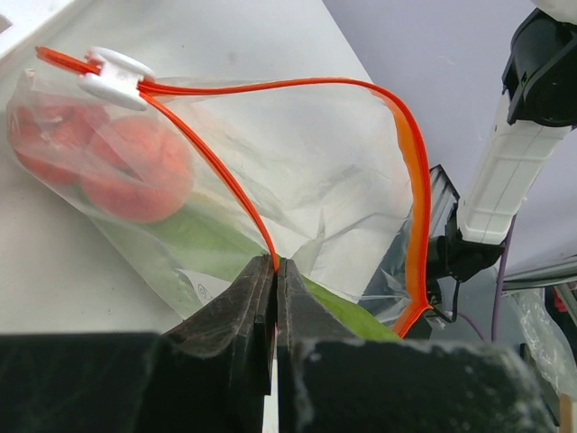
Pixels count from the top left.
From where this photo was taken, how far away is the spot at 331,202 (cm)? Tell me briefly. Around 54.2cm.
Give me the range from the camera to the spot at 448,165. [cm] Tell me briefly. 83.6cm or so.
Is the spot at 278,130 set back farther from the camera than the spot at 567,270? no
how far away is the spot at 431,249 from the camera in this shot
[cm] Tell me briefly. 58.6cm, roughly.
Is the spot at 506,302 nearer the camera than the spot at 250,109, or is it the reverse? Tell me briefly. That's the spot at 250,109.
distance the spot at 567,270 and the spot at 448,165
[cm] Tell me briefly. roughly 31.0cm
